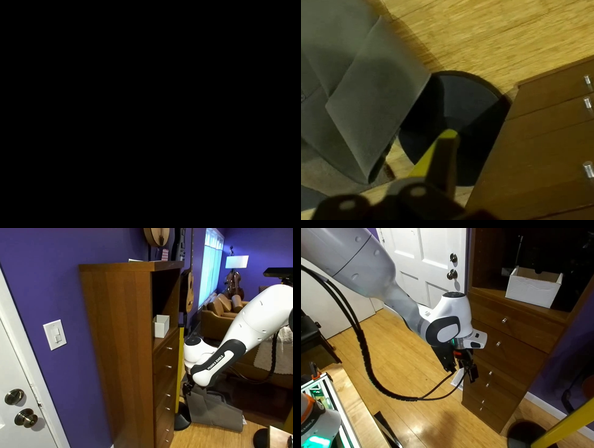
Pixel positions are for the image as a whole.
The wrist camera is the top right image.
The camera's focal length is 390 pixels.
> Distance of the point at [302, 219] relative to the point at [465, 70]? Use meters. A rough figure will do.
My estimate is 0.87 metres.
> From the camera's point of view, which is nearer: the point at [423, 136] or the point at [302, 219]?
It looks like the point at [423, 136] is nearer.
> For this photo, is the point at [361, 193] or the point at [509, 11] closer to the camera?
Pretty sure it's the point at [509, 11].
